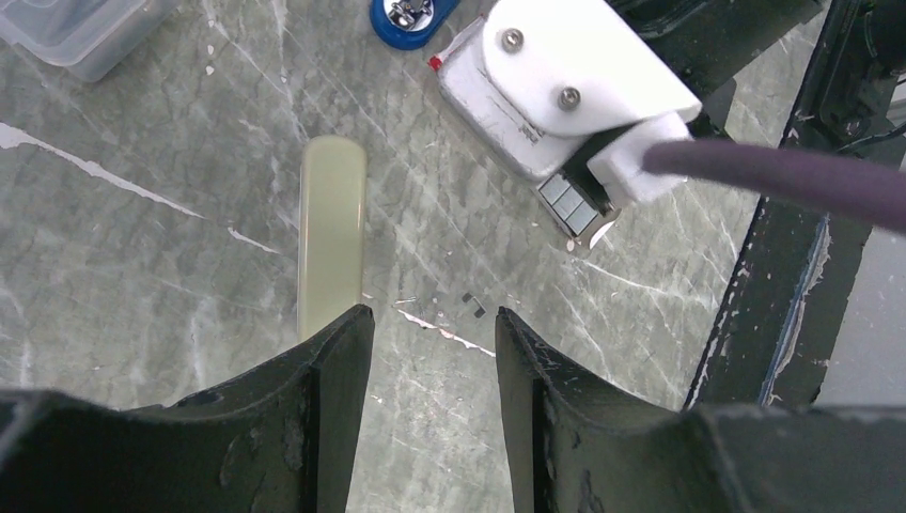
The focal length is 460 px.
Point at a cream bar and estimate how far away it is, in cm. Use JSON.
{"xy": [332, 224], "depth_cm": 20.3}
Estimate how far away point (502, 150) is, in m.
0.122
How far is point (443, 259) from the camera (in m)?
0.271
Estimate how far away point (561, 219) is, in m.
0.290
